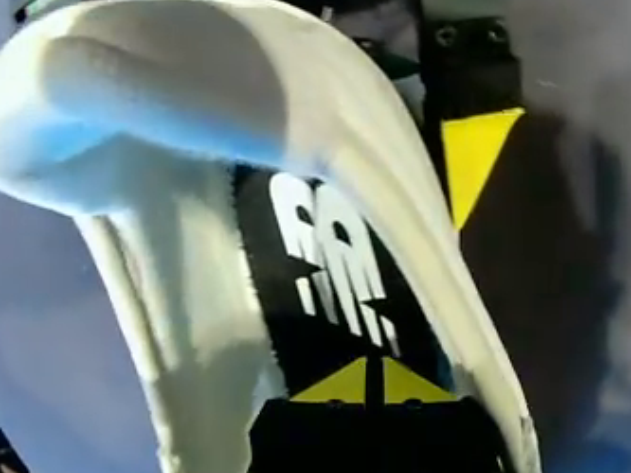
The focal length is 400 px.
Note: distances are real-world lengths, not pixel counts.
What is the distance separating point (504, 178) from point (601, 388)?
11.1 cm

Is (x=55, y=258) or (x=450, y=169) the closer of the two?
(x=450, y=169)

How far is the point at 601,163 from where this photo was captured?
0.388 ft

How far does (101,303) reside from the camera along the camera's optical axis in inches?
7.68

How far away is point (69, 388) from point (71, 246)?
115mm

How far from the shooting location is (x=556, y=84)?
116 mm

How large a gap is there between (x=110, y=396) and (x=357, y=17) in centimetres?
24.7

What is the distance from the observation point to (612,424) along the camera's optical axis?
140 millimetres

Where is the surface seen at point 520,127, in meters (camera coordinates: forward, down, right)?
(0.124, -0.039, 0.072)

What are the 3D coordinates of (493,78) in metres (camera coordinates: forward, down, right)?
(0.077, -0.035, 0.039)

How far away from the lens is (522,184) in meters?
0.129

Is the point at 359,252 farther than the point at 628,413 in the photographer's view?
No

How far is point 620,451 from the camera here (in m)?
0.142

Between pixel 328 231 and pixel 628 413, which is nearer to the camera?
pixel 328 231

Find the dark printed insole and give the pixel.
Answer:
(317,265)

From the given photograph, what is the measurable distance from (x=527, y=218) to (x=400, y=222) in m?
0.092

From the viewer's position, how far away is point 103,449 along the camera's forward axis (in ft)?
0.784

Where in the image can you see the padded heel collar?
[182,97]

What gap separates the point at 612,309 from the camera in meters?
0.129
